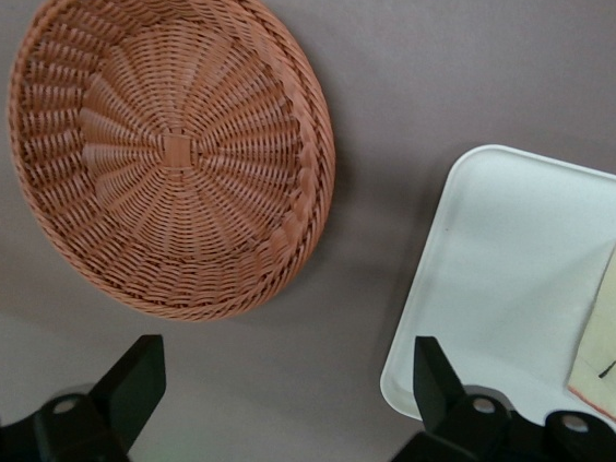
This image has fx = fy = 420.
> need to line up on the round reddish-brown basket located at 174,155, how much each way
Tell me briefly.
Shift it 12.2 cm left and 6.0 cm up.
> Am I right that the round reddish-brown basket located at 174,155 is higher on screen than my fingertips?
Yes.
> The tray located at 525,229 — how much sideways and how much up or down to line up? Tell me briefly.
Move 17.9 cm right and 0.2 cm up.
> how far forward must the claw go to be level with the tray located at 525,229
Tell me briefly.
Around 18.4 cm forward.
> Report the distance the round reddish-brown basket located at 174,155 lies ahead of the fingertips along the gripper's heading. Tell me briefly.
The round reddish-brown basket located at 174,155: 23.2 cm.
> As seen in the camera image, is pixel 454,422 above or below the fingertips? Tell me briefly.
In the camera image, pixel 454,422 is below the fingertips.
